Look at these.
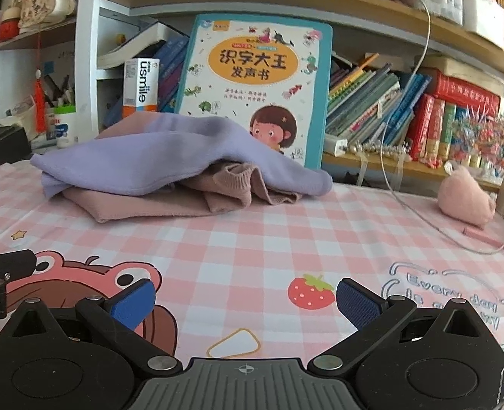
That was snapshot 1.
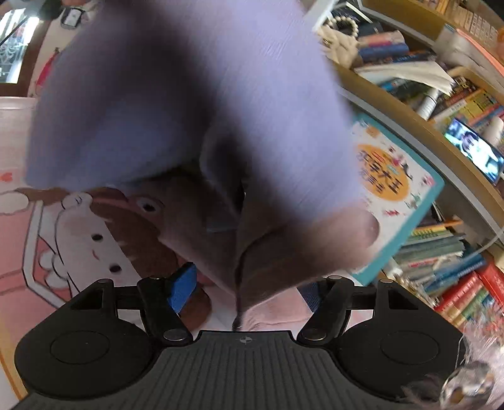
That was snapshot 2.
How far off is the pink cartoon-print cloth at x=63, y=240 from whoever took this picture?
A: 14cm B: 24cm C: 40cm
A
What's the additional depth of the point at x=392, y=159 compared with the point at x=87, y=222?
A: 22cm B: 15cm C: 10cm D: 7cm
A
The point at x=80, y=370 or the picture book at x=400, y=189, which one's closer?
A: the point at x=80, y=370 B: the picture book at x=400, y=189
A
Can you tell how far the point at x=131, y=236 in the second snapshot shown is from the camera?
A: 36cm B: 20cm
B
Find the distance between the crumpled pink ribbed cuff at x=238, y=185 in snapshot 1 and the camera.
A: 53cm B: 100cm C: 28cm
C
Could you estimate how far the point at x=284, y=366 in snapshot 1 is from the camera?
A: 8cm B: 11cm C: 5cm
C
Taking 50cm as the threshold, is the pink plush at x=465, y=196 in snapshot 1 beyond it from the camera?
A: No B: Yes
A
